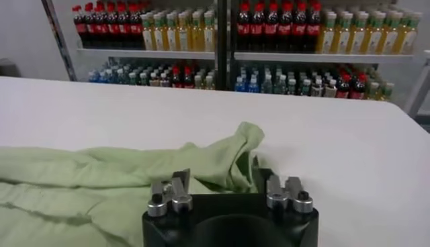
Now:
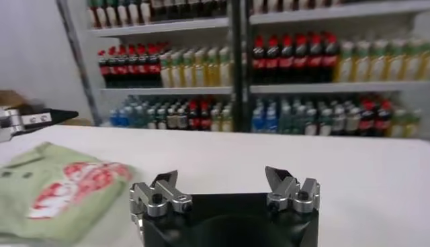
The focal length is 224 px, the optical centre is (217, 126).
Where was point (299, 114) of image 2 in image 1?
[280, 83]
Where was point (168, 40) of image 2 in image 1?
[151, 0]
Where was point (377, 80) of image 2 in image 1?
[357, 53]
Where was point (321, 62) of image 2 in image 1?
[305, 30]
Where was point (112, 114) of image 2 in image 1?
[91, 76]
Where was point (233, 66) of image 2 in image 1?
[217, 31]
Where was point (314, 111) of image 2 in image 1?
[295, 80]
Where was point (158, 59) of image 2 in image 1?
[140, 19]
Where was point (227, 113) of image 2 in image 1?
[210, 79]
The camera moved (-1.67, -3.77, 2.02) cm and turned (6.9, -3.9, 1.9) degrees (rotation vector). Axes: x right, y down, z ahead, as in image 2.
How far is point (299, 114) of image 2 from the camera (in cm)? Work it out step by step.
Match in image 1: (280, 83)
Lens distortion: small
Corrected for the turn = (280, 83) rotated by (-6.9, 3.9, -1.9) degrees = (295, 108)
Shift in y = 108 - 114 = -6 px, too small to triangulate
Depth ≈ 123.5 cm
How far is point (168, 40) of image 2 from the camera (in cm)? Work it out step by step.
Match in image 1: (151, 0)
Lens distortion: small
Corrected for the turn = (151, 0) rotated by (-6.9, 3.9, -1.9) degrees = (167, 37)
Shift in y = 37 - 40 = -3 px, too small to triangulate
Depth ≈ 155.5 cm
